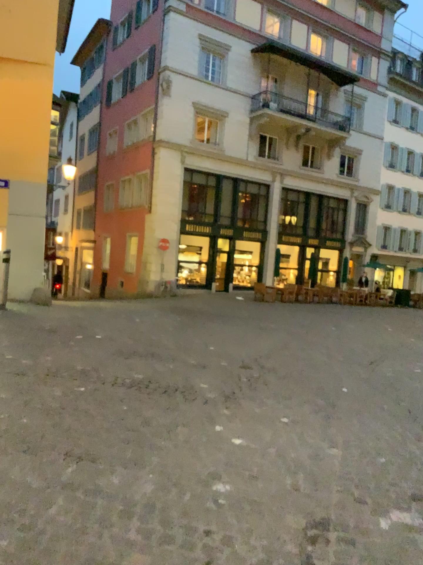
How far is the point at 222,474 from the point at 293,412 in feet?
4.62

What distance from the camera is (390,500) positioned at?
104 inches

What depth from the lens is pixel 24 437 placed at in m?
3.13

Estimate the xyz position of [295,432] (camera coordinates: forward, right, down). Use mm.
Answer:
(3639, 654, 1206)

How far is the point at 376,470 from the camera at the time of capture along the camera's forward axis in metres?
3.04

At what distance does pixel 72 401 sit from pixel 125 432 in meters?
0.78

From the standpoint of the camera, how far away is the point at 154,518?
2332mm

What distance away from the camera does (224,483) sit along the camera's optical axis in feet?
9.00

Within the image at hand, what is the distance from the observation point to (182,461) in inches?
117

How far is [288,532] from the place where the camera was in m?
2.31

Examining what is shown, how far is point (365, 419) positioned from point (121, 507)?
2.40 metres

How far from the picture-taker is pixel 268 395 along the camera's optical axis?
4.55m

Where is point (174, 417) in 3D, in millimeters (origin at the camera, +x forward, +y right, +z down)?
(3760, -292, 1123)

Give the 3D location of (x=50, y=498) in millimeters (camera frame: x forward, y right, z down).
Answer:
(2418, -822, 1141)

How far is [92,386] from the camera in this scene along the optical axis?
4395 mm
